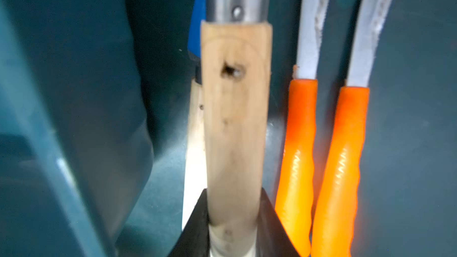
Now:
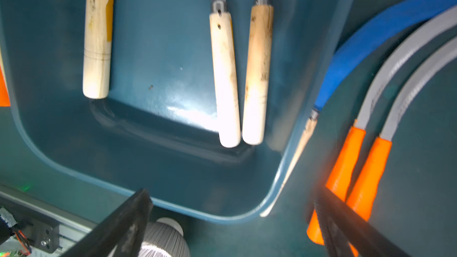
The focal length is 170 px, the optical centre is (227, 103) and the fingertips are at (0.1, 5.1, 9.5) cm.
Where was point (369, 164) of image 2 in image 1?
[337, 147]
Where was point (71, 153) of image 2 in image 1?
out of view
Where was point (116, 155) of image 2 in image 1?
out of view
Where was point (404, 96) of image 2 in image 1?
out of view
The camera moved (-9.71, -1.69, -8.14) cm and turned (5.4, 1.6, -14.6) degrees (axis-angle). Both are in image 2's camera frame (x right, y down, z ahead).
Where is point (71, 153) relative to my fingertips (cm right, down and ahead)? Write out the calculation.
Same point in image 1: out of view, so can't triangulate
Depth ≈ 17.0 cm
Right of the camera ≈ -15.6 cm
Down from the camera ≈ 4.7 cm
From the fingertips = (right, down, depth) − fingertips = (-15.6, 4.7, 17.0) − (0.1, 5.1, 9.5) = (-15.7, -0.4, 7.5) cm
Would the fingertips close on that exact spot? no
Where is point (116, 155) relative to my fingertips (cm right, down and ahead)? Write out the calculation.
Same point in image 1: out of view, so can't triangulate
Depth ≈ 18.3 cm
Right of the camera ≈ -12.0 cm
Down from the camera ≈ 5.3 cm
From the fingertips = (right, down, depth) − fingertips = (-12.0, 5.3, 18.3) − (0.1, 5.1, 9.5) = (-12.1, 0.2, 8.8) cm
Would the fingertips close on that exact spot? no
